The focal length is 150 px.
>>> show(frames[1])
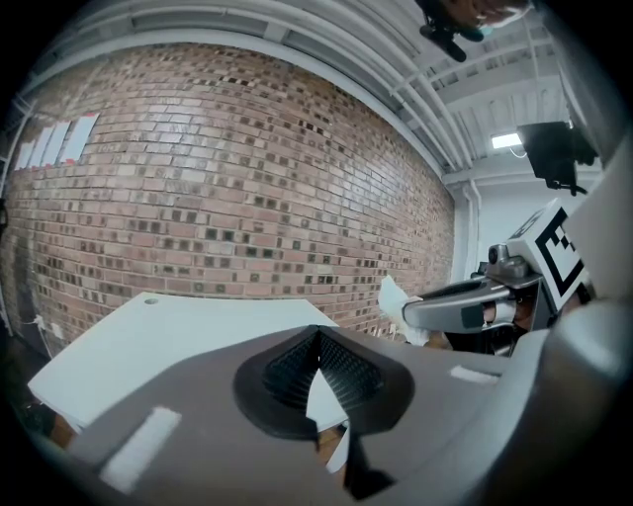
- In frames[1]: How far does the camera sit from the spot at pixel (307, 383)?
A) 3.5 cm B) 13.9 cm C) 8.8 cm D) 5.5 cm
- C
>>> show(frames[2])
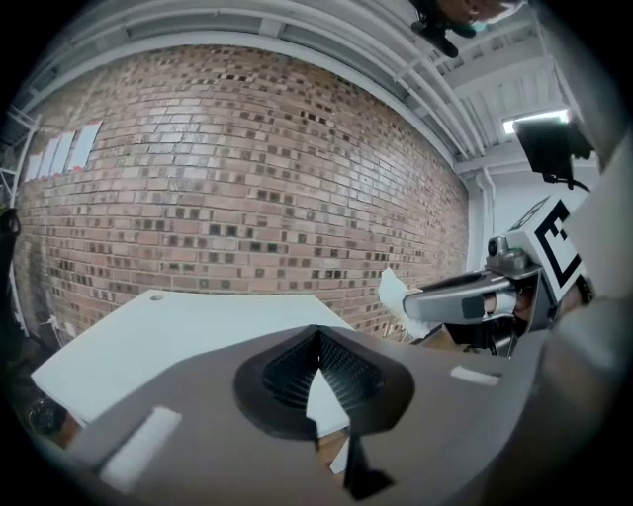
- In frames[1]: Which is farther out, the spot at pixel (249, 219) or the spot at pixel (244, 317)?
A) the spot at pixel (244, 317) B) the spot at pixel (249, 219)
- B
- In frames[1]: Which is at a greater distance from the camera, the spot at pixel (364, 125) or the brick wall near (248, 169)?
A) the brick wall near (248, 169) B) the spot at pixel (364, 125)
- B
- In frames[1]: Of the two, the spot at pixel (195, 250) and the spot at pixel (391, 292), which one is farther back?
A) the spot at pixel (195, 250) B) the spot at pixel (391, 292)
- A
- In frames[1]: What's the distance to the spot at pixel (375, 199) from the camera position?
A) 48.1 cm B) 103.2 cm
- B
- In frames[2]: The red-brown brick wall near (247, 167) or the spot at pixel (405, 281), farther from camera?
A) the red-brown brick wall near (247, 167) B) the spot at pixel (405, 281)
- B
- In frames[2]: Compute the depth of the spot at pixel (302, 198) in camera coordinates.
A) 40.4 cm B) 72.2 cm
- B
